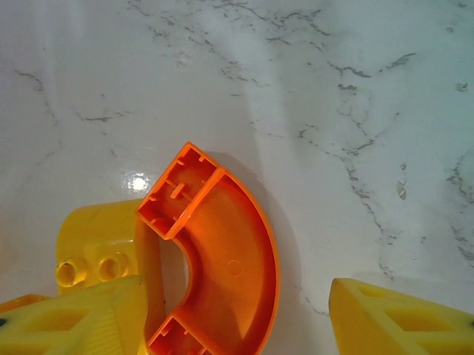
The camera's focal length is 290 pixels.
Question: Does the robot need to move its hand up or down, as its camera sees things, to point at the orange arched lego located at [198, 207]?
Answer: up

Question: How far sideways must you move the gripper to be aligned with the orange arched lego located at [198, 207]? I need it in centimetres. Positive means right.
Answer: -1.4

